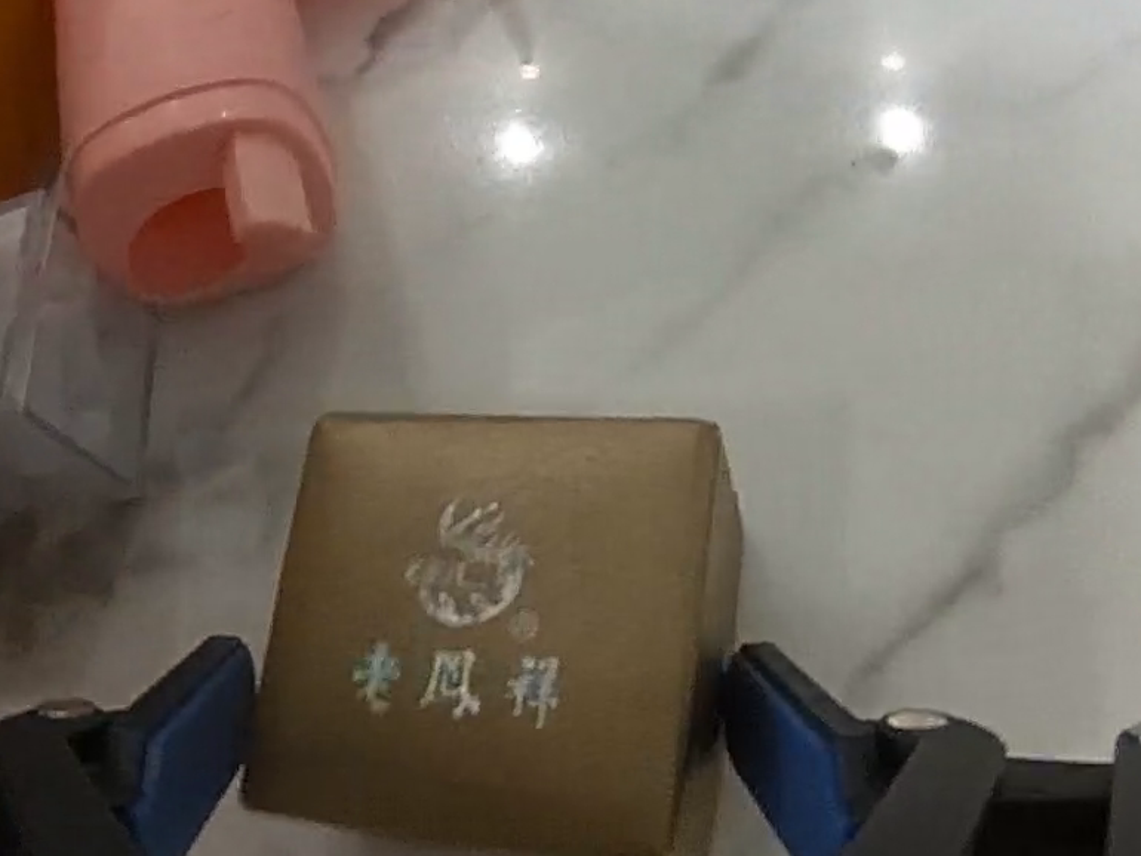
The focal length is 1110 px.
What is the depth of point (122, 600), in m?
0.194
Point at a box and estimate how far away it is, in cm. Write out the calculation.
Location: (506, 602)
Edge pixels: (475, 847), (522, 419)
Span in pixels = sqrt((522 - 475)^2 + (847 - 419)^2) = 431 px
Actual span ≈ 4.9 cm
Depth = focal length * actual span / span in pixels = 1110 * 4.9 / 431 = 12.6 cm
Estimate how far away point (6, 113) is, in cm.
23.7
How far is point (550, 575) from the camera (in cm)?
12.1
